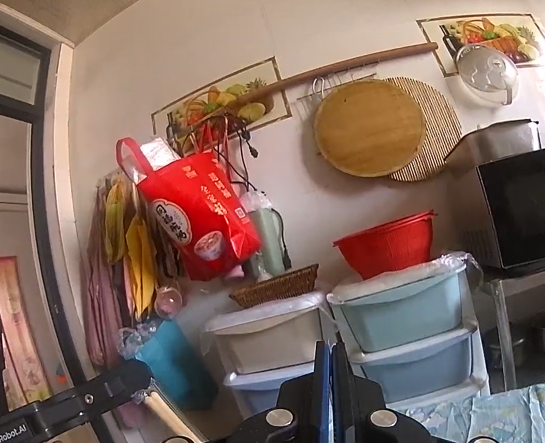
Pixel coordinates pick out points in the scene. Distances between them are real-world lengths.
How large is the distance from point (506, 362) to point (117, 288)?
1.351 metres

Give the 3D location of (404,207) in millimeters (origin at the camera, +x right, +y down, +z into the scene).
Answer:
(429, -55, 1023)

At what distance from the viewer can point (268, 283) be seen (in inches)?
34.23

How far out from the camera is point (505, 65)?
0.861 metres

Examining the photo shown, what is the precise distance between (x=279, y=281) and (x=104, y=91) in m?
1.444

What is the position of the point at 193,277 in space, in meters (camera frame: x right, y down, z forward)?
(-0.274, 0.183, 1.099)

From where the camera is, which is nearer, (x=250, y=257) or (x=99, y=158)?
(x=250, y=257)

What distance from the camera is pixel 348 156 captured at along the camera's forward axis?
3.449 feet

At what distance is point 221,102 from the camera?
125.6cm

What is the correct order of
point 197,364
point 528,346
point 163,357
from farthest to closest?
point 197,364
point 163,357
point 528,346

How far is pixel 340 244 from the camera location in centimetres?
83.5

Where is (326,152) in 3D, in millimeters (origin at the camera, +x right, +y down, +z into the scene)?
(173, -233, 1079)

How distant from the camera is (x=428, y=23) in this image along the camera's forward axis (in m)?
1.042

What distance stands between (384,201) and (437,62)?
0.594m

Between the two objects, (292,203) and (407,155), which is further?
(292,203)

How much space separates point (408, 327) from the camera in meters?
0.684

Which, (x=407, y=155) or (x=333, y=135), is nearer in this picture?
(x=407, y=155)

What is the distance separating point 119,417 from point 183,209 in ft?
3.360

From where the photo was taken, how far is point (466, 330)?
0.645 metres

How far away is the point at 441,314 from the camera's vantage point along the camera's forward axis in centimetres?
66.5

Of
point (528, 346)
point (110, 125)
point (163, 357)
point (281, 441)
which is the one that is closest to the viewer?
point (281, 441)

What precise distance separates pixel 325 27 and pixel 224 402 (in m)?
1.547

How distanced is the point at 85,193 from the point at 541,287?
78.78 inches
